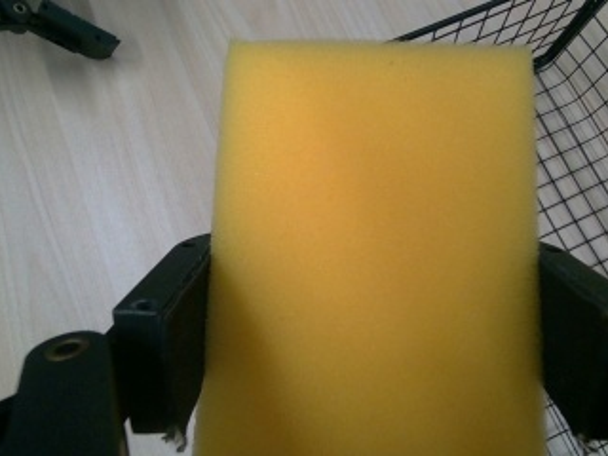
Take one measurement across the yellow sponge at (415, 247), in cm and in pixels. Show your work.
Real size: about 6.6 cm
Opposite edges: (211, 247), (536, 247)
Size in pixels = 536 - 211 = 325 px
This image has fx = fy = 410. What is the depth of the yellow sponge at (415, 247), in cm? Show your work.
Depth = focal length * real size / size in pixels = 410 * 6.6 / 325 = 8.3 cm
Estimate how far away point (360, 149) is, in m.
0.084
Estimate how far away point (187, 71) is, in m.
0.257
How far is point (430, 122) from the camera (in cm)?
8.5
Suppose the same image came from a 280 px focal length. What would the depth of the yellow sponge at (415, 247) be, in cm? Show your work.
Depth = focal length * real size / size in pixels = 280 * 6.6 / 325 = 5.7 cm
